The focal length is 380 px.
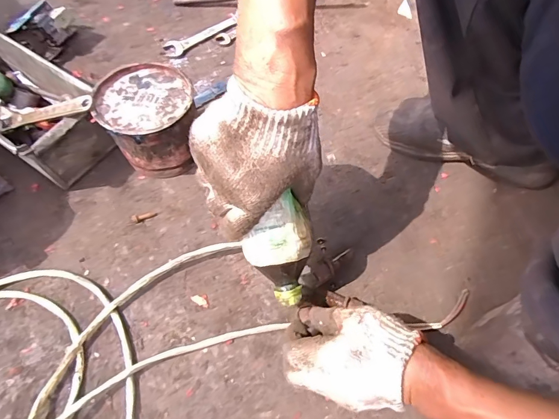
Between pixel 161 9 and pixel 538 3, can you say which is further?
pixel 161 9

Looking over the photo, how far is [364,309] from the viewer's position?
37.5 cm

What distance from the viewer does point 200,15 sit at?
723 mm

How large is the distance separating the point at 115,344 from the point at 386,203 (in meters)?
0.390

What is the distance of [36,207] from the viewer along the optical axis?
1.814 feet

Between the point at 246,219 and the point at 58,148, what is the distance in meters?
0.320

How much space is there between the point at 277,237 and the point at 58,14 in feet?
1.896

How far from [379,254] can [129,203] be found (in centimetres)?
35.5

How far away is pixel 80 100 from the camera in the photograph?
1.596ft

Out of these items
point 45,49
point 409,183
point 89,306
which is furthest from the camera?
point 45,49

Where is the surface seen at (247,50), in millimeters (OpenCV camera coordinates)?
(-24, -122, 295)

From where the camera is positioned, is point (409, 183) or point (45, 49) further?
point (45, 49)

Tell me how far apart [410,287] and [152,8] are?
0.689 metres

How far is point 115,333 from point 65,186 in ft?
0.731

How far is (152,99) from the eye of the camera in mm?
507

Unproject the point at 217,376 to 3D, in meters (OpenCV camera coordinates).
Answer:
(-0.070, 0.192, 0.443)

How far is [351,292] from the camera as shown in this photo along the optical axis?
0.478 m

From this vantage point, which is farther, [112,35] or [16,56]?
[112,35]

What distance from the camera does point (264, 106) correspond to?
30.0 cm

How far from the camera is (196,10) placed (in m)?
0.730

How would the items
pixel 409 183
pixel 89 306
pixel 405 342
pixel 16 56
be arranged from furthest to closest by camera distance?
pixel 16 56 > pixel 409 183 > pixel 89 306 > pixel 405 342

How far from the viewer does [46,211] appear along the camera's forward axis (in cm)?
54.9

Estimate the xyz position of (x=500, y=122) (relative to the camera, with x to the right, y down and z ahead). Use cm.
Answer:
(28.5, -11.2, 46.1)
